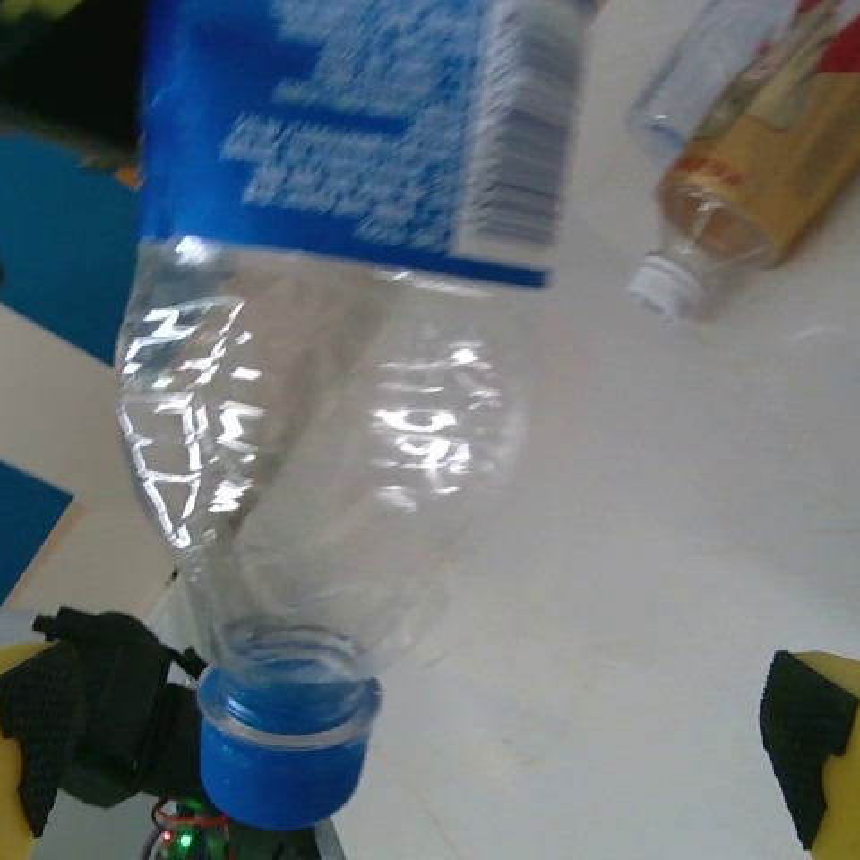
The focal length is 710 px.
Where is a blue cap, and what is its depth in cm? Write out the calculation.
Location: (291, 753)
Endpoints: (200, 745), (365, 758)
Apparent size = √((365 − 200)² + (758 − 745)²) = 166 px
True size ≈ 2.9 cm
Distance from the camera = focal length × true size ÷ apparent size = 710 × 2.9 ÷ 166 = 12.4 cm
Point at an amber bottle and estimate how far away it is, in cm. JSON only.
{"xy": [792, 126], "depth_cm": 28.6}
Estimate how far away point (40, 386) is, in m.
0.614
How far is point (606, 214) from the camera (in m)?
0.456
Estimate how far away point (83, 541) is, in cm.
67.3
